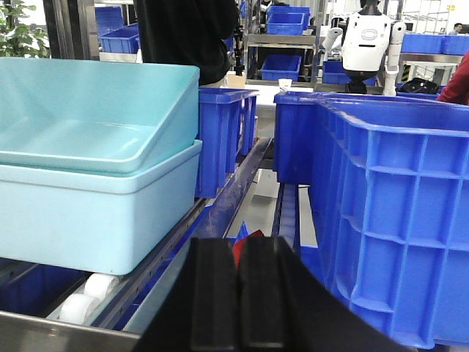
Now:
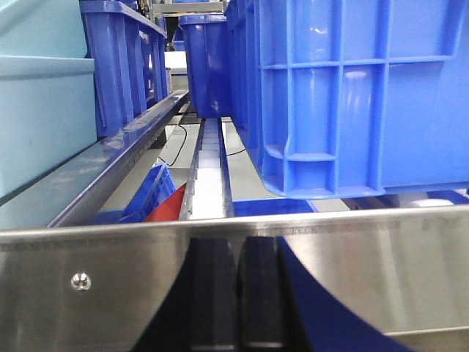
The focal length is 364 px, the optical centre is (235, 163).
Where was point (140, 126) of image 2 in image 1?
[230, 202]
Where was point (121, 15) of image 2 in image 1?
[228, 104]
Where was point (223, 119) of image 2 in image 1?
[300, 185]
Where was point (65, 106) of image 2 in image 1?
[177, 187]
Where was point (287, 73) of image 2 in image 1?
[361, 236]
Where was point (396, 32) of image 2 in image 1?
[458, 225]
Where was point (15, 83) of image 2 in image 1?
[151, 185]
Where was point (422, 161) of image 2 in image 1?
out of view
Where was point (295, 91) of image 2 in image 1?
[366, 251]
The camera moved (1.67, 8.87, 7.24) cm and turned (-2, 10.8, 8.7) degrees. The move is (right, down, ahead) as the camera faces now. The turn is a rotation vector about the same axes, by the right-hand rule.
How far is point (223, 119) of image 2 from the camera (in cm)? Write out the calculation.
In image 1: (300, 185)
Lens distortion: small
With the camera's turn undone = (300, 185) rotated by (2, -10.8, -8.7) degrees = (232, 167)
Shift in y = 167 − 119 = 48 px
Pixels from centre = 167 − 163 = 4 px
Depth = (focal length × move down − pixels from centre × move ahead) ÷ shift = (364 × 8.87 − 4 × 7.24) ÷ 48 = (3228.68 − 28.96) ÷ 48 = 3199.72 ÷ 48 = 66.7 cm
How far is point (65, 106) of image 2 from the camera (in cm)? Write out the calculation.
In image 1: (177, 187)
Lens distortion: small
With the camera's turn undone = (177, 187) rotated by (2, -10.8, -8.7) degrees = (108, 189)
Shift in y = 189 − 106 = 83 px
Pixels from centre = 189 − 163 = 26 px
Depth = (focal length × move down − pixels from centre × move ahead) ÷ shift = (364 × 8.87 − 26 × 7.24) ÷ 83 = (3228.68 − 188.24) ÷ 83 = 3040.44 ÷ 83 = 36.6 cm
